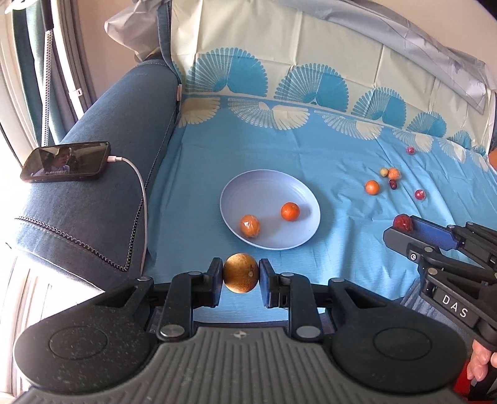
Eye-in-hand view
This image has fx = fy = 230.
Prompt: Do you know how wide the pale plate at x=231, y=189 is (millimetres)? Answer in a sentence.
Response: From the image, the width of the pale plate at x=231, y=189 is estimated at 197 millimetres.

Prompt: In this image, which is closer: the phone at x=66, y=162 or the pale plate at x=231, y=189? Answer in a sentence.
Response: The phone at x=66, y=162 and the pale plate at x=231, y=189 differ in depth, and the closer of them is the phone.

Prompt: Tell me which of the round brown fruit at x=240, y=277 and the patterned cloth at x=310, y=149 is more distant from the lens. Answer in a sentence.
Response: Of the two, the round brown fruit at x=240, y=277 and the patterned cloth at x=310, y=149, the farther is the patterned cloth.

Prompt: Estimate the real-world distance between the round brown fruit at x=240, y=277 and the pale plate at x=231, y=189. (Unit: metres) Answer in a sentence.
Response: The vector from the round brown fruit at x=240, y=277 to the pale plate at x=231, y=189 has a length of 0.341 metres.

